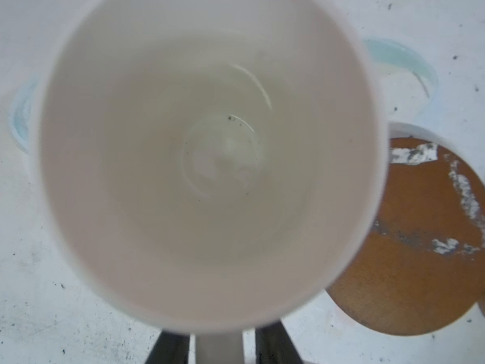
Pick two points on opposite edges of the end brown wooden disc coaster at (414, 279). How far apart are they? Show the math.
True size ≈ 10.5 cm
Edges: (388, 333), (462, 160)
Apparent size = √((462 − 388)² + (333 − 160)²) = 188 px
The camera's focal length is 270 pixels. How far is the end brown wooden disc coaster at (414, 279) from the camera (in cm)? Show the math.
Depth = focal length × true size ÷ apparent size = 270 × 10.5 ÷ 188 = 15.1 cm
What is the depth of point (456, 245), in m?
0.159
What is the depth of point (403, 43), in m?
0.175
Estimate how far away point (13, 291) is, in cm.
17.5
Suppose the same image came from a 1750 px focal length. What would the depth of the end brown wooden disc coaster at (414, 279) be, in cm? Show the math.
Depth = focal length × true size ÷ apparent size = 1750 × 10.5 ÷ 188 = 97.7 cm
